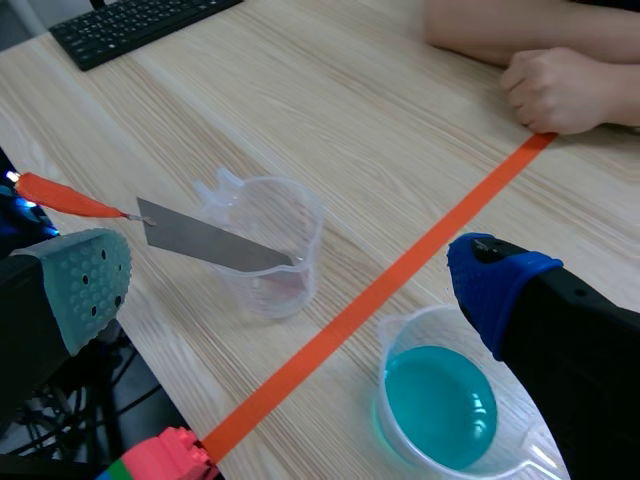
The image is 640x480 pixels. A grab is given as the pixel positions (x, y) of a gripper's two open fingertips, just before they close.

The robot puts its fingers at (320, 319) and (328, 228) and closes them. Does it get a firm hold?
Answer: No

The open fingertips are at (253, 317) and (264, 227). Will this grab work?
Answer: Yes

